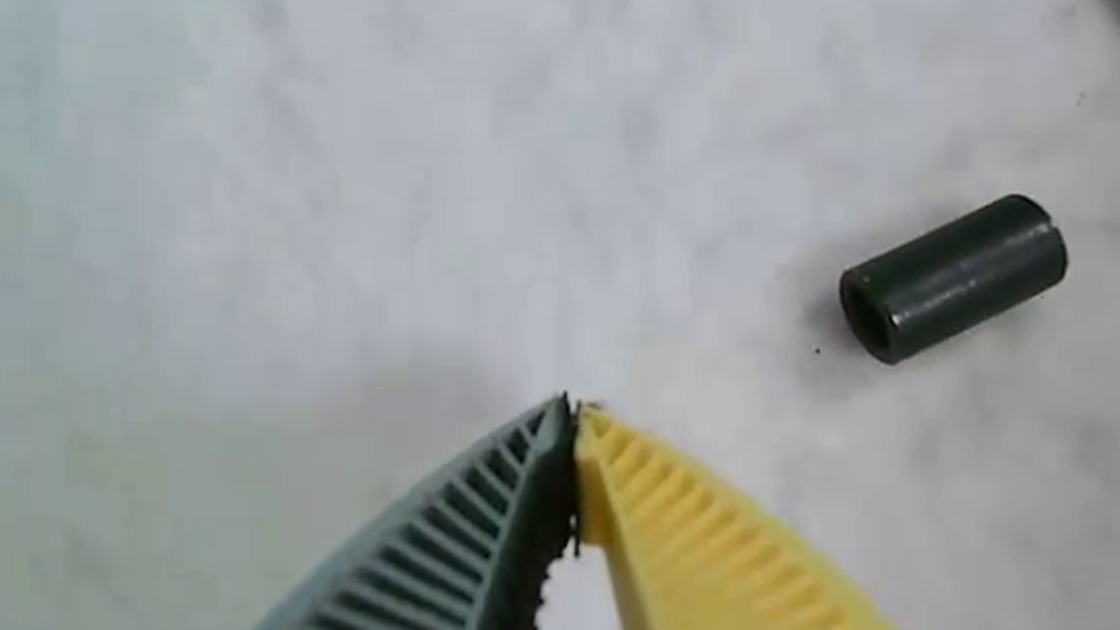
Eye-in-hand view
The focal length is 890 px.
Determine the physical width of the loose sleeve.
0.7 inches
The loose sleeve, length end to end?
1.5 inches
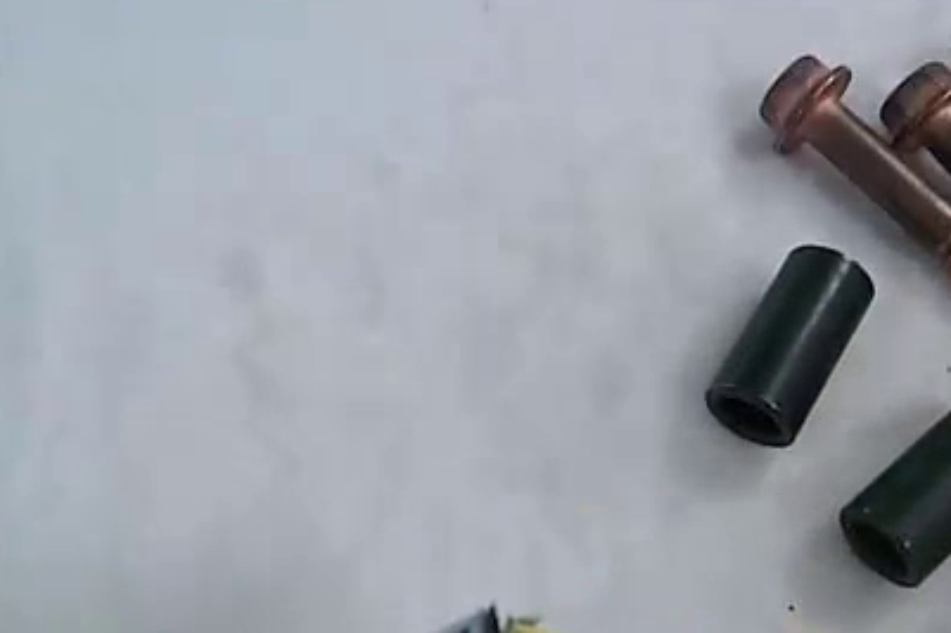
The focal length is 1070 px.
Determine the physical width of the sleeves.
0.7 inches
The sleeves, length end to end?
1.4 inches
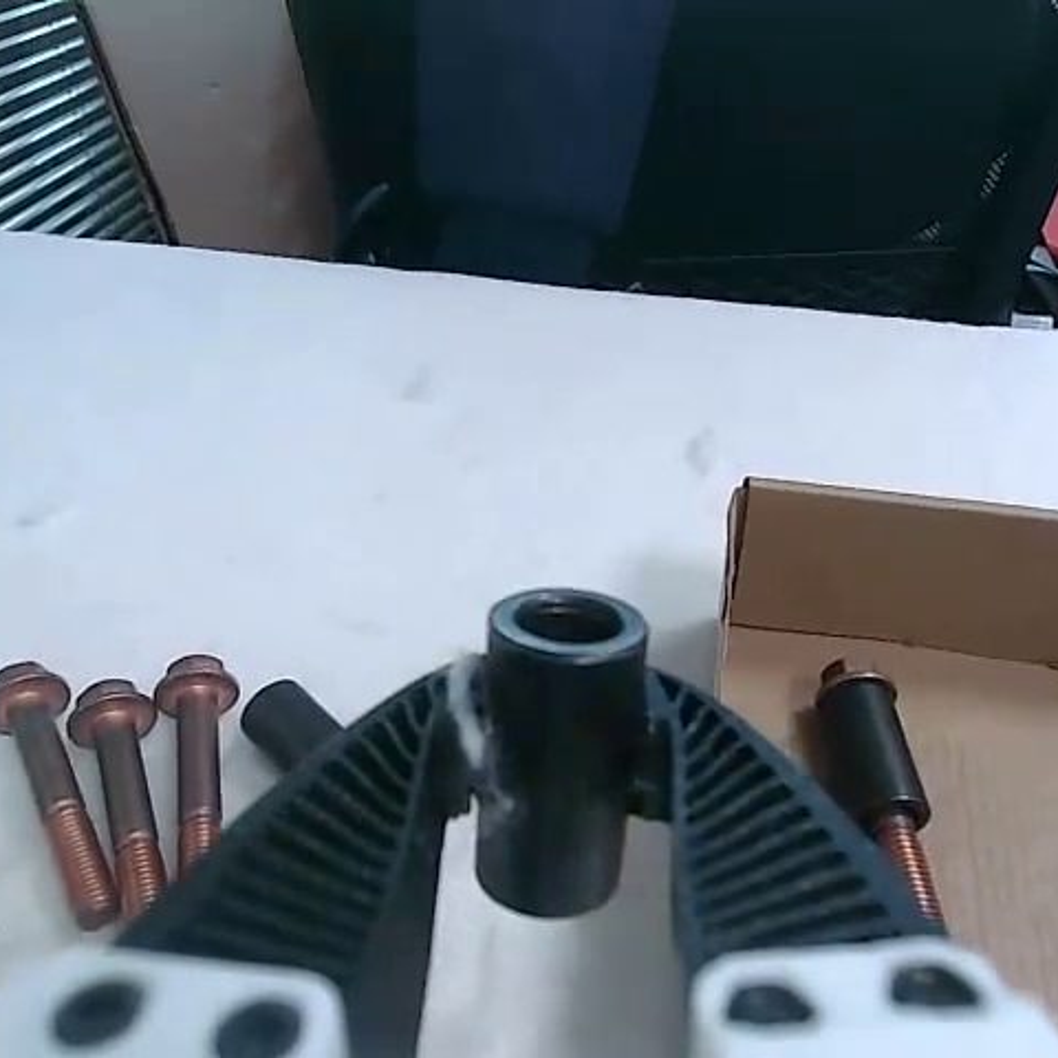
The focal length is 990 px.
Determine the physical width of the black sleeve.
0.9 inches
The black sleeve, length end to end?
1.6 inches
